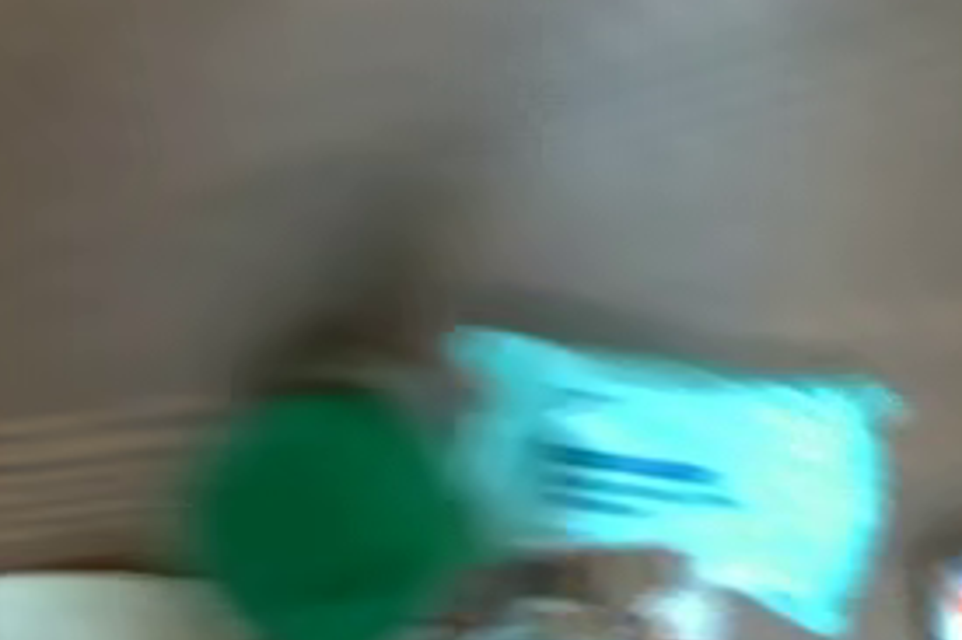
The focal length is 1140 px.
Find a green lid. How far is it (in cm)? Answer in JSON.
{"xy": [330, 536], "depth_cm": 25.6}
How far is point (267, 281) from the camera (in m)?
0.330
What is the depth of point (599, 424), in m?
0.316
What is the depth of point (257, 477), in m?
0.253
